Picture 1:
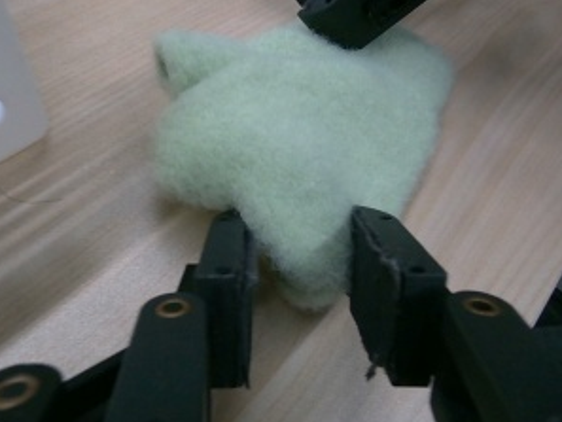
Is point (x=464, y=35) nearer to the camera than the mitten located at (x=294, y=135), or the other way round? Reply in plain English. Closer: the mitten located at (x=294, y=135)
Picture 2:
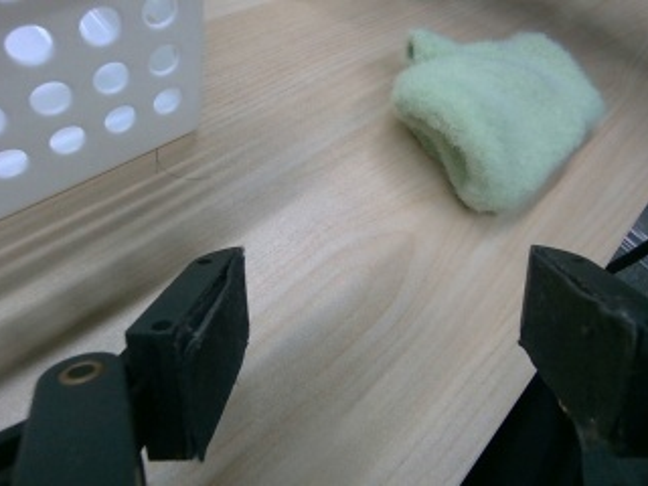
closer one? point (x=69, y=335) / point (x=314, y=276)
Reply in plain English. That would be point (x=69, y=335).
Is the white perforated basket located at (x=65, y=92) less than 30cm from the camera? yes
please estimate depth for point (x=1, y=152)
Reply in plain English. Somewhere near 11.1cm.
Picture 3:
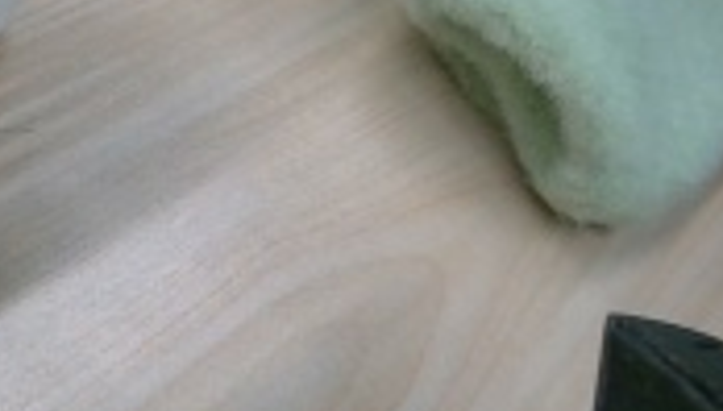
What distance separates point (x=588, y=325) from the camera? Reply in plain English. Maybe 16.7cm.
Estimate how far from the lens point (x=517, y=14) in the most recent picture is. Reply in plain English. Maybe 16.5cm.
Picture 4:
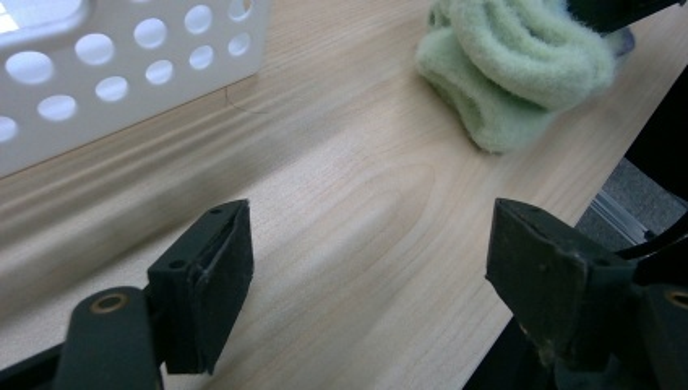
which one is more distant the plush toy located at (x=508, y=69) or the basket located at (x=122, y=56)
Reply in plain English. the plush toy
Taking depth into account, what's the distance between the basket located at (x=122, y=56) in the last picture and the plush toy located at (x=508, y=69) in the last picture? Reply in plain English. That's roughly 12.7cm.
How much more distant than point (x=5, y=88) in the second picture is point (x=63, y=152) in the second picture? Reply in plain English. By about 2.5cm.
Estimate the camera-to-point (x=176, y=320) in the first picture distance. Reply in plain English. Roughly 6.3cm.
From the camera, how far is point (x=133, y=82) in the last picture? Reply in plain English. Approximately 10.9cm.
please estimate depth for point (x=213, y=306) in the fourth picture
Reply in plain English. It's 6.4cm away.
